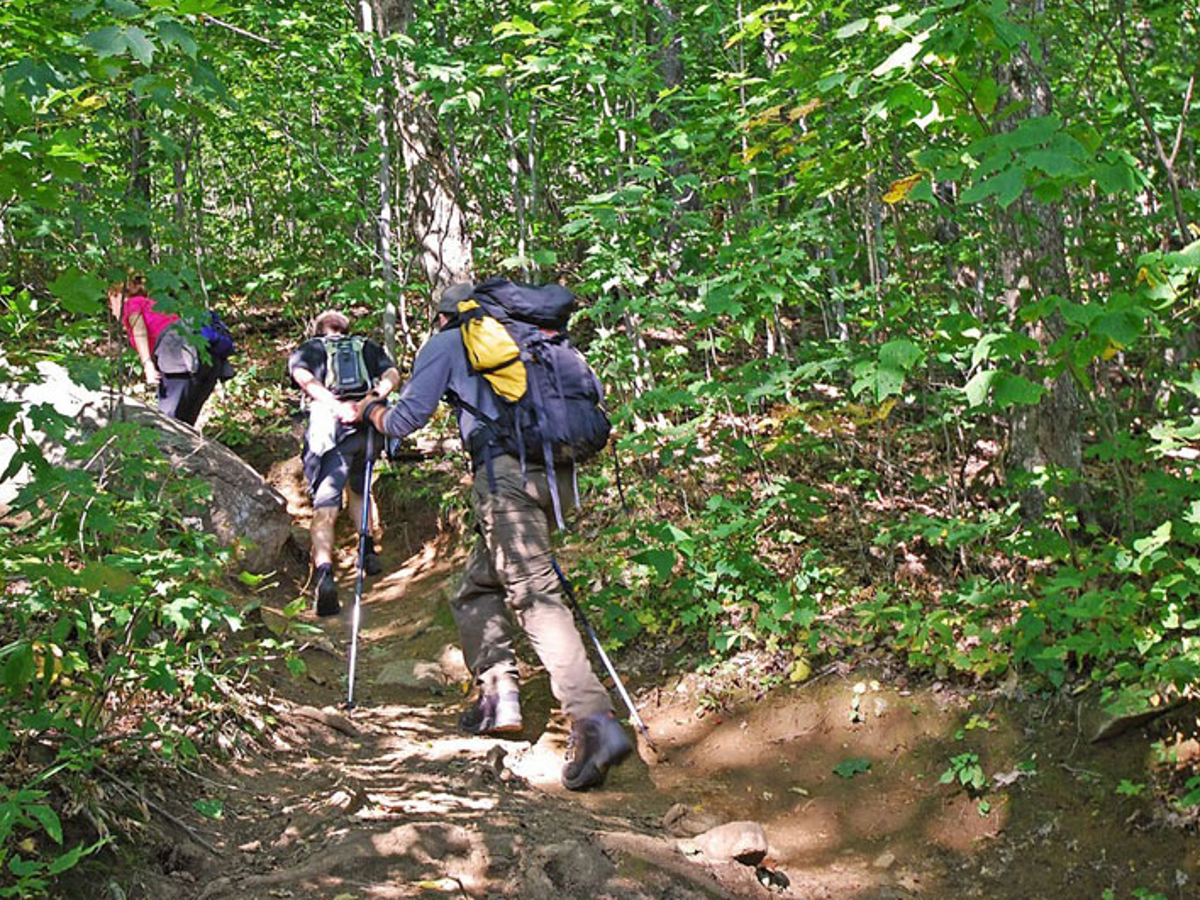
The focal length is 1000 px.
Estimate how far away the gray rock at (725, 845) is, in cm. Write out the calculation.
Opposite edges: (692, 843), (767, 843)
Real span ≈ 30.9 cm
Span in pixels = 767 − 692 = 75 px
Depth = focal length × real span / span in pixels = 1000 × 30.9 / 75 = 412.0 cm
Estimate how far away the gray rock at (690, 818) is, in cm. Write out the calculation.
Opposite edges: (662, 817), (715, 825)
Real span ≈ 24.4 cm
Span in pixels = √((715 − 662)² + (825 − 817)²) = 54 px
Depth = focal length × real span / span in pixels = 1000 × 24.4 / 54 = 451.9 cm
